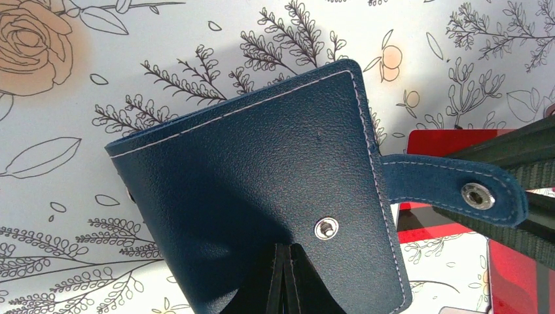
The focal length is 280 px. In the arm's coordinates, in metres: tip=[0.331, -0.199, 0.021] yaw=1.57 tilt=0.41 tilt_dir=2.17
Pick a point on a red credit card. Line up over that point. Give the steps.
Red credit card: pixel (423, 225)
Going straight down, the gripper lands at: (270, 237)
Gap right in the picture ≈ 0.076 m
Gap up in the picture ≈ -0.008 m (measured in the arm's xy plane; from this camera angle, the point appears above the landing spot)
Picture right, in the arm's axes = (cos(yaw), sin(yaw)) = (cos(1.57), sin(1.57)) = (0.001, 1.000)
Picture up, in the arm's axes = (-sin(yaw), cos(yaw)) = (-1.000, 0.001)
Move = gap right · picture right + gap up · picture up = 0.076 · (0.001, 1.000) + (-0.008) · (-1.000, 0.001) = (0.008, 0.076) m
New position = tip + move = (0.331, -0.199) + (0.008, 0.076) = (0.339, -0.123) m
Distance to move = √(0.008² + 0.076²) = 0.076 m
Lined up before the move (within 0.02 m)? 0.076 ≥ 0.02, so no
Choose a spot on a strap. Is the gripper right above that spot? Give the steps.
Strap: pixel (427, 179)
Going straight down, the gripper lands at: (270, 237)
Gap right in the picture ≈ 0.050 m
Gap up in the picture ≈ 0.024 m
Picture right, in the arm's axes = (cos(yaw), sin(yaw)) = (cos(1.57), sin(1.57)) = (0.001, 1.000)
Picture up, in the arm's axes = (-sin(yaw), cos(yaw)) = (-1.000, 0.001)
Move = gap right · picture right + gap up · picture up = 0.050 · (0.001, 1.000) + 0.024 · (-1.000, 0.001) = (-0.024, 0.050) m
New position = tip + move = (0.331, -0.199) + (-0.024, 0.050) = (0.307, -0.149) m
Distance to move = √((-0.024)² + 0.050²) = 0.055 m
Lined up (within 0.02 m)? 0.055 ≥ 0.02, so no
